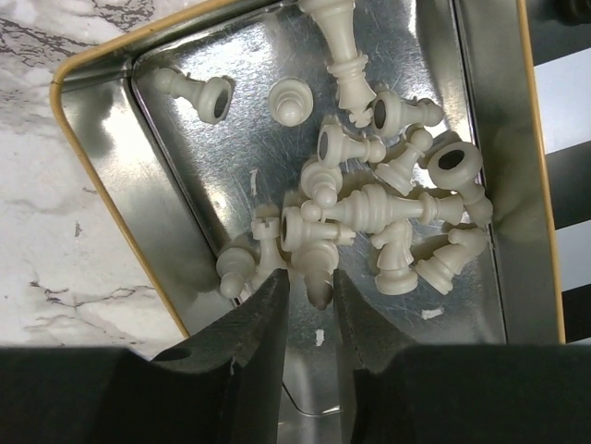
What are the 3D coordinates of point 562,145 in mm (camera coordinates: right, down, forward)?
(95, -27, 135)

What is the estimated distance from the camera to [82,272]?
18.0 centimetres

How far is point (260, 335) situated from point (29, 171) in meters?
0.127

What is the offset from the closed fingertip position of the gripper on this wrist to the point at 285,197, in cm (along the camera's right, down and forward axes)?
(-0.9, -3.0, 1.1)

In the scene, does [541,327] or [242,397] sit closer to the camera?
[242,397]

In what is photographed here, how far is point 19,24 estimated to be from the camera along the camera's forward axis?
13.9 centimetres

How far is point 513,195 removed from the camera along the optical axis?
0.130 meters

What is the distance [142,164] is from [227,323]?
0.071 meters

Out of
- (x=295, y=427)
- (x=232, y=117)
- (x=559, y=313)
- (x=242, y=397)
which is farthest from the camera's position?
(x=295, y=427)

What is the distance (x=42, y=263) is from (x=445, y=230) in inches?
6.67

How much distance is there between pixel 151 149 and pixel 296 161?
0.052 metres

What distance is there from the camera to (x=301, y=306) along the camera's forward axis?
0.595 feet

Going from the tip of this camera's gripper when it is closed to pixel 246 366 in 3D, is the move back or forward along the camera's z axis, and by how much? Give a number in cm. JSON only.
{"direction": "back", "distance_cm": 8.0}

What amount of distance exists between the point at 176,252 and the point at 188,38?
0.233ft

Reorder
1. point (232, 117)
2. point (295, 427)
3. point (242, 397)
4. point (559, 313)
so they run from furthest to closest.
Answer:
1. point (295, 427)
2. point (232, 117)
3. point (559, 313)
4. point (242, 397)

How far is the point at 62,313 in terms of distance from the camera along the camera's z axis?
189 millimetres

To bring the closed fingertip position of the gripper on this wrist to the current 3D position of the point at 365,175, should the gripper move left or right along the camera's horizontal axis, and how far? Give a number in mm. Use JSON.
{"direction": "right", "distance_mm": 21}

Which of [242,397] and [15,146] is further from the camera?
[15,146]

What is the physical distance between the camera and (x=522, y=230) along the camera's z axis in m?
0.132

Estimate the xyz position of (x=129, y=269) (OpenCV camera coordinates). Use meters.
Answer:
(-0.071, 0.021, 0.179)

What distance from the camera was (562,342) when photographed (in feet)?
0.423

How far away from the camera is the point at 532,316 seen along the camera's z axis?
0.149 meters

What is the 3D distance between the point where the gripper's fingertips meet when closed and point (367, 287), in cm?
3.9

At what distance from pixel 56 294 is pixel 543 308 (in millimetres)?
200

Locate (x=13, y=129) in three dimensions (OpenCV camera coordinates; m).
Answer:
(-0.102, -0.033, 0.154)

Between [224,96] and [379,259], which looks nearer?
[224,96]

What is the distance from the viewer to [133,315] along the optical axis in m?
0.189
